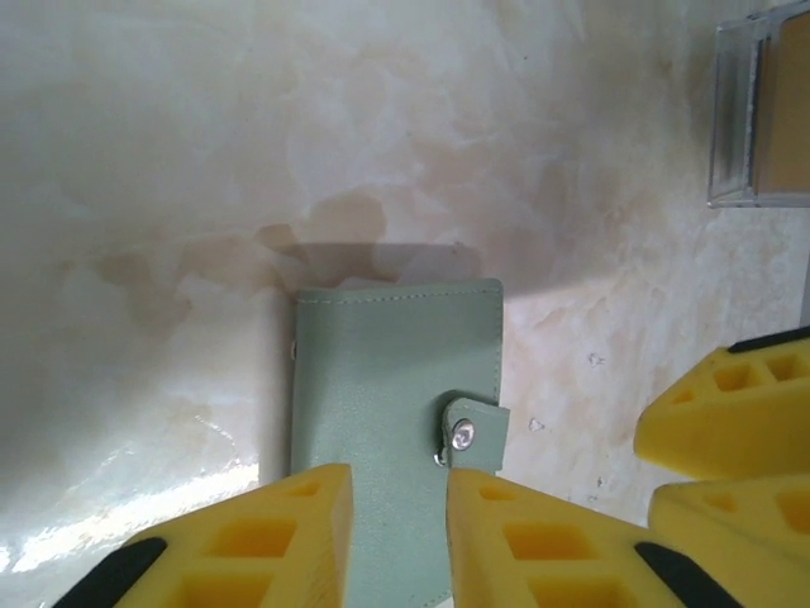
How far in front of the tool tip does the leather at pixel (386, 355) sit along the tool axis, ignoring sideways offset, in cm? In the pointing direction, the distance still to close between the jaws and the leather at pixel (386, 355) is 4.7 centimetres.
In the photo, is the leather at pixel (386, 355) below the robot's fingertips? No.
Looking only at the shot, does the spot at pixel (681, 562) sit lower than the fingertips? Yes.
